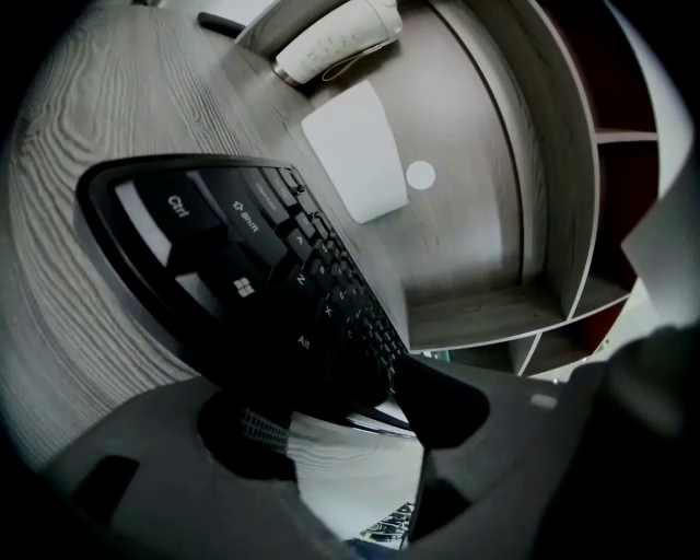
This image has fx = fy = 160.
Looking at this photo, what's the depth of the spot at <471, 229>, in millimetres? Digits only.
266
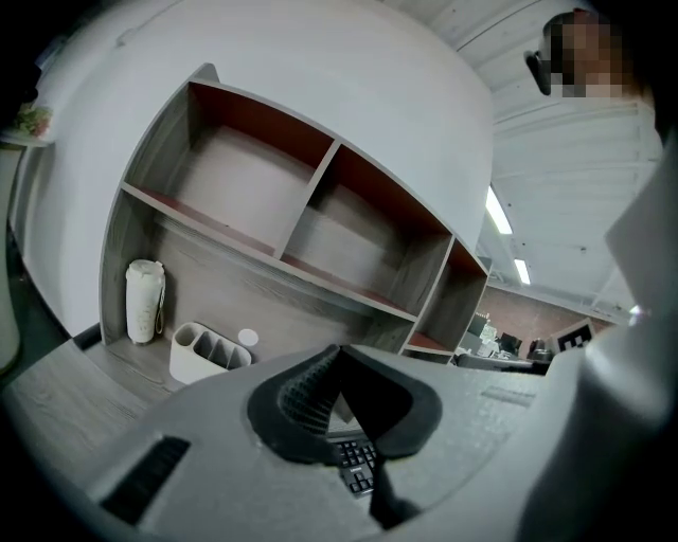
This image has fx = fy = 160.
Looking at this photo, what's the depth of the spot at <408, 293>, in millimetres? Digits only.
372
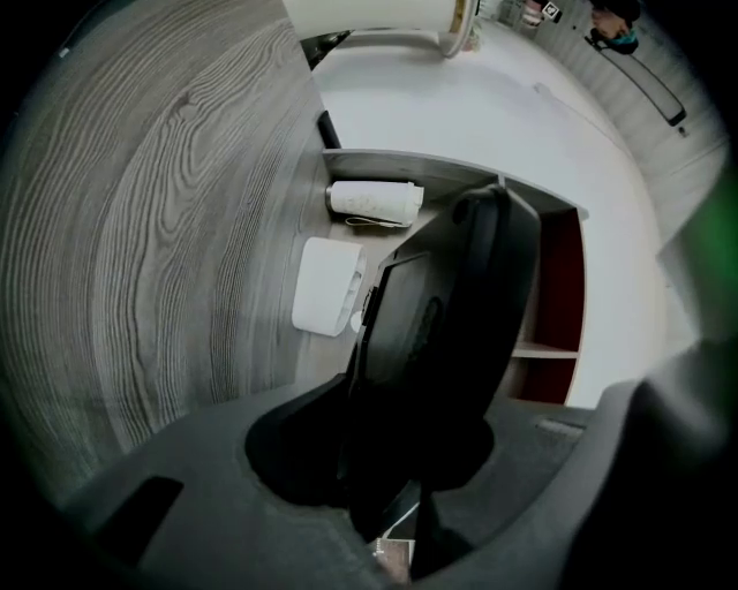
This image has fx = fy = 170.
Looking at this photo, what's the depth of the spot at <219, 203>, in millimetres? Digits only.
122
